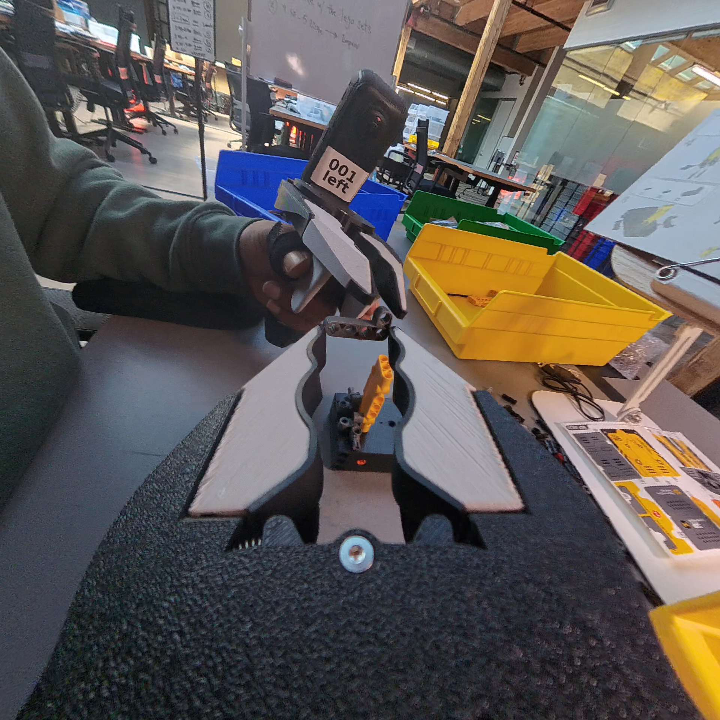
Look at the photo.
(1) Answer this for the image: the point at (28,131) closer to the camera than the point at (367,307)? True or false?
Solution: false
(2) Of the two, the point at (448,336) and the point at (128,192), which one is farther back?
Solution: the point at (448,336)
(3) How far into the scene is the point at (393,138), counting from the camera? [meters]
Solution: ~0.228 m
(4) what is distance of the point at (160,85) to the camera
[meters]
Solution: ~3.889 m
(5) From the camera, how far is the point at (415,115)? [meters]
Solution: ~4.854 m
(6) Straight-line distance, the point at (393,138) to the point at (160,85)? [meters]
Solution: ~5.607 m
